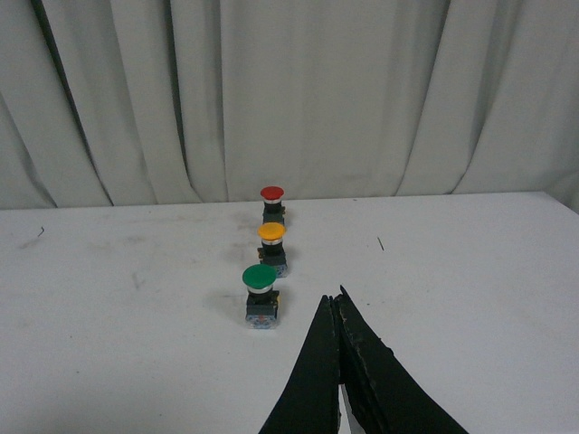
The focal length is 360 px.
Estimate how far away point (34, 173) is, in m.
0.665
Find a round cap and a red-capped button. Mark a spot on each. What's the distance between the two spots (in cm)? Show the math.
Round cap: at (258, 276), depth ~ 40.1 cm
Red-capped button: at (270, 193), depth ~ 57.9 cm
Gap across the image ~ 10.5 cm
Depth gap = 57.9 - 40.1 = 17.8 cm
Straight-line distance = sqrt(gap across the image**2 + depth gap**2) = sqrt(10.5**2 + 17.8**2) = 20.7 cm
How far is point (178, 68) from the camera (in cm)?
55.2
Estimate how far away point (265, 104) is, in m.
0.587
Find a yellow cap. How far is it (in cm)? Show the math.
Position in the image: (270, 231)
Edges: (258, 231), (284, 231)
Apparent size = 284 - 258 = 26 px
Real size ~ 3.5 cm
Distance = focal length * real size / apparent size = 360 * 3.5 / 26 = 48.5 cm
